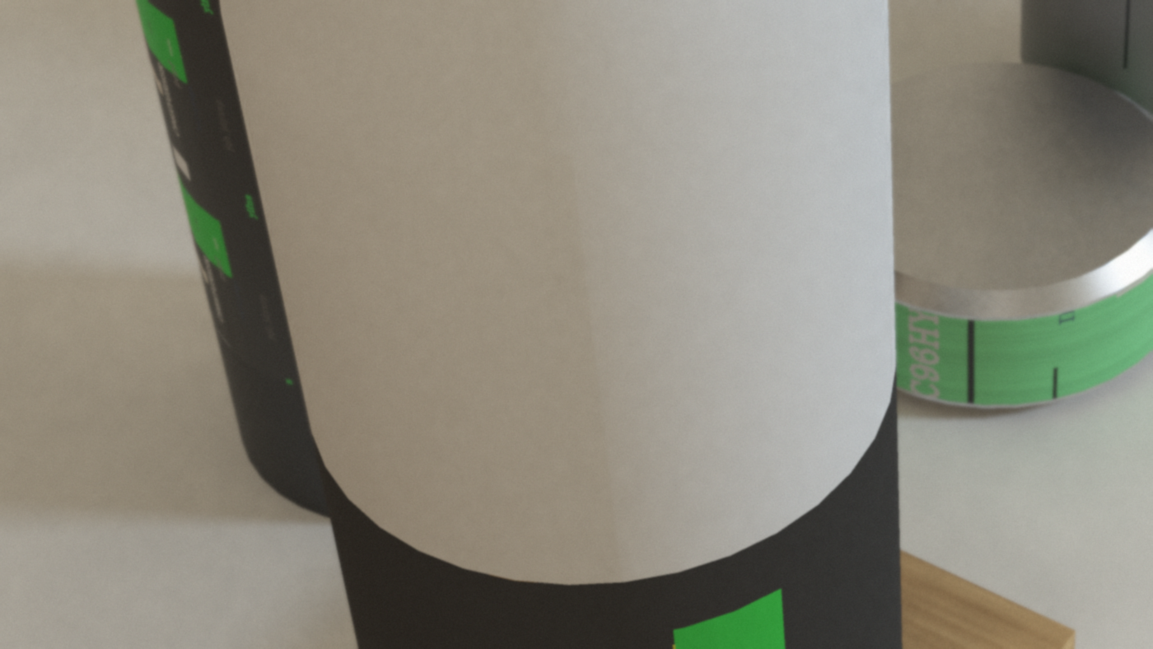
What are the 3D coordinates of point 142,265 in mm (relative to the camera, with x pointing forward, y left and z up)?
(700, 104, 14)

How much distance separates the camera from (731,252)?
1.219 feet

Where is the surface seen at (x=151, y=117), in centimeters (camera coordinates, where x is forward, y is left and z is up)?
(74.2, 10.7, 5.2)

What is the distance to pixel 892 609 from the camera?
0.456m

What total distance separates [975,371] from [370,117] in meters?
0.293

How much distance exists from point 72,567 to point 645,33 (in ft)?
1.034

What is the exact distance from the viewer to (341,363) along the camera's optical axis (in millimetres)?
397

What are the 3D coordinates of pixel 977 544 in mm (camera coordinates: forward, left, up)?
(612, -84, -46)

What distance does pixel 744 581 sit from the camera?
0.413m

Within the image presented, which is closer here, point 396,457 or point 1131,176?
point 396,457

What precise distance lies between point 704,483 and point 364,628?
0.077 meters

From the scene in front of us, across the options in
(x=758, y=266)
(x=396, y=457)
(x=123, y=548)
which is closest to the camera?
(x=758, y=266)

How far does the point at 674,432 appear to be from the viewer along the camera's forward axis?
15.29 inches

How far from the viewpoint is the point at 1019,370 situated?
2.056 ft

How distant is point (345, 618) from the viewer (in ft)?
2.011

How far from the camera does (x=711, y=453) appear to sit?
393 millimetres

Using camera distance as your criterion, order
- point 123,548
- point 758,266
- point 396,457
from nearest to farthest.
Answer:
point 758,266 < point 396,457 < point 123,548

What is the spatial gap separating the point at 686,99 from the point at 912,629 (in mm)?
224

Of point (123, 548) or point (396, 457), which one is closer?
point (396, 457)

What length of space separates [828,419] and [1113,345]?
0.783 ft

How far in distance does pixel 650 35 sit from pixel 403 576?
10.6cm

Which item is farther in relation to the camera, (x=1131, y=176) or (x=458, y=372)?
(x=1131, y=176)

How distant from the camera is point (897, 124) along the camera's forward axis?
65.9 cm
